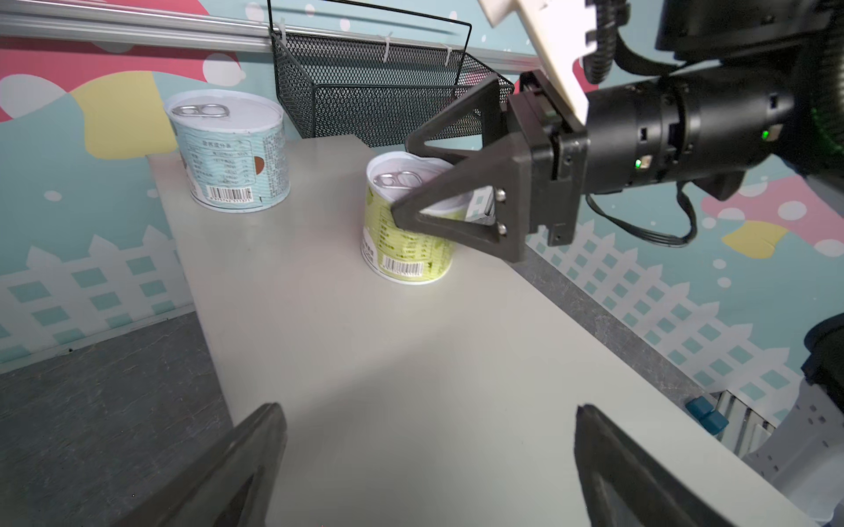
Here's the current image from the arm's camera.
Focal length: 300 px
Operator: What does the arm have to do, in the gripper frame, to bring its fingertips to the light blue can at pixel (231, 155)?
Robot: left 135mm; up 53mm; forward 154mm
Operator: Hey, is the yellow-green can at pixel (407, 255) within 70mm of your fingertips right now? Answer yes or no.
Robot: no
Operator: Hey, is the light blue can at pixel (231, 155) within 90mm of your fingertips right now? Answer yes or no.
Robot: no
